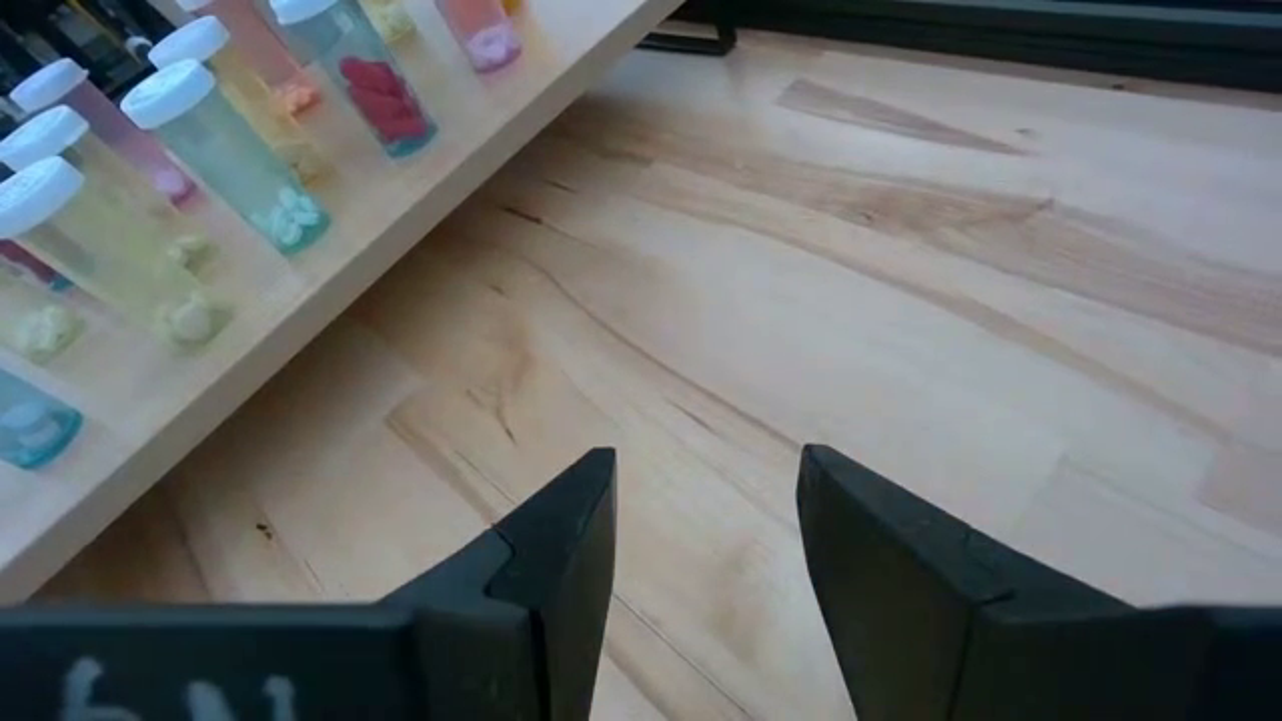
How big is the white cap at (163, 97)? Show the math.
True size ~ 2.6 cm
Opposite edges: (131, 119), (206, 69)
Size in pixels = sqrt((206 - 131)**2 + (119 - 69)**2) = 90 px
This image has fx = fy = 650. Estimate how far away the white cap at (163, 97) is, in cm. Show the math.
Depth = focal length * true size / size in pixels = 650 * 2.6 / 90 = 18.8 cm
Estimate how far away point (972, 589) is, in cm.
6.0
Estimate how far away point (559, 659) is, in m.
0.068
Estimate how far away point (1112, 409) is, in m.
0.156
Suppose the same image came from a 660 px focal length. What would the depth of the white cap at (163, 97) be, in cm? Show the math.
Depth = focal length * true size / size in pixels = 660 * 2.6 / 90 = 19.1 cm
